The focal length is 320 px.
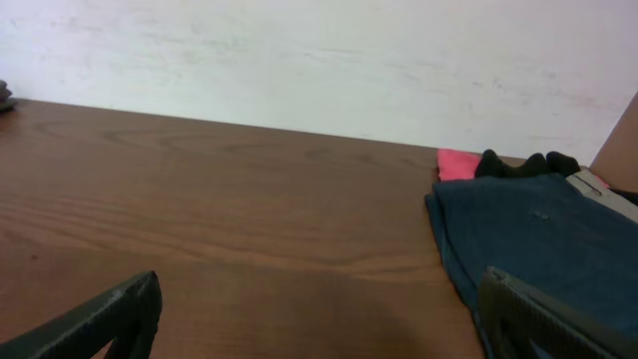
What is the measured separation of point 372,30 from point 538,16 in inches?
10.19

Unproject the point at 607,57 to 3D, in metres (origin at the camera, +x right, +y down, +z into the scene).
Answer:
(0.480, -0.199, 0.528)

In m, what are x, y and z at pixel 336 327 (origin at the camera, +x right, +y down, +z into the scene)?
(0.017, 0.126, 0.272)

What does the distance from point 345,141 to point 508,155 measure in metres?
0.324

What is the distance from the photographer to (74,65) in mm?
553

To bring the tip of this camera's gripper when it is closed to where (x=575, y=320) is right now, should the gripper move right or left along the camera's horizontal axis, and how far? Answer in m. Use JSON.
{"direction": "right", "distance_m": 0.052}

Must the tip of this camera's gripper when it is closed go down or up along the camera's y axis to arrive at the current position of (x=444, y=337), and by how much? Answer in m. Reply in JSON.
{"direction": "down", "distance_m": 0.102}

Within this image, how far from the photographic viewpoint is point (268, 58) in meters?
0.535

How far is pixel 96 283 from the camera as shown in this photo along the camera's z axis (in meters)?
0.279

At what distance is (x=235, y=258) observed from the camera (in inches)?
12.77

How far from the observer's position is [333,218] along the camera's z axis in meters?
0.397

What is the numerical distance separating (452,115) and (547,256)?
32.2 centimetres

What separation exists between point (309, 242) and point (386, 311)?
109 millimetres

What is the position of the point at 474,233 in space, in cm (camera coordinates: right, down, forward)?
(18.0, 6.4, 36.8)

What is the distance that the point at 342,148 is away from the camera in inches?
22.44

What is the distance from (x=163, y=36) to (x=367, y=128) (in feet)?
1.241

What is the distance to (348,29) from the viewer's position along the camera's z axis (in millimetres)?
515

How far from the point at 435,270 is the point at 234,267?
20.7cm

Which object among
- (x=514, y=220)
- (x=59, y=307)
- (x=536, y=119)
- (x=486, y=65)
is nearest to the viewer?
(x=59, y=307)

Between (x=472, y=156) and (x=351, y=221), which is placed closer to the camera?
(x=351, y=221)

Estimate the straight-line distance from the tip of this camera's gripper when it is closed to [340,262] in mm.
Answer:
248

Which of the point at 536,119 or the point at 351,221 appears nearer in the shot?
the point at 351,221

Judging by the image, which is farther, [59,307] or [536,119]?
[536,119]

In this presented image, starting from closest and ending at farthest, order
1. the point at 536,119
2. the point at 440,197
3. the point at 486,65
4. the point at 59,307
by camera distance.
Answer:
the point at 59,307 < the point at 440,197 < the point at 486,65 < the point at 536,119

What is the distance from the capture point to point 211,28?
513 millimetres

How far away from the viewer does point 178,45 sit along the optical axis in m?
0.528

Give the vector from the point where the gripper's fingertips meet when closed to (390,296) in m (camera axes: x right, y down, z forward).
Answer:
(0.071, 0.078, 0.211)
